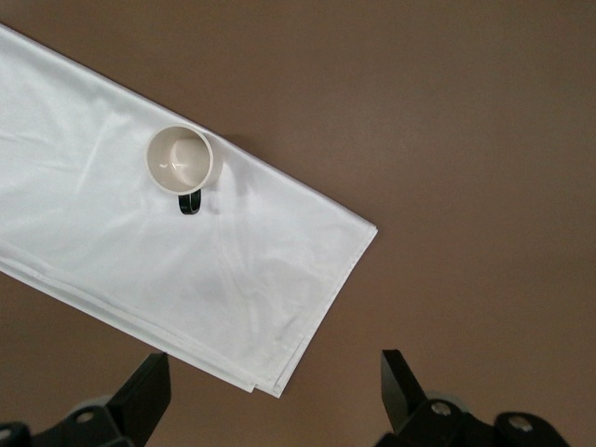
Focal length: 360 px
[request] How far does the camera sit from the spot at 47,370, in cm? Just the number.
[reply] 61.3
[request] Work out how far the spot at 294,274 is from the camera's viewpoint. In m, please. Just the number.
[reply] 0.585
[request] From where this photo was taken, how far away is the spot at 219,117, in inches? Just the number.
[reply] 21.9
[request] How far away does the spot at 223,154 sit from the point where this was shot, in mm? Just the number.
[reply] 560
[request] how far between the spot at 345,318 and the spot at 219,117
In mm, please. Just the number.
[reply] 381
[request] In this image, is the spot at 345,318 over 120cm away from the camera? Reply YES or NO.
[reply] NO
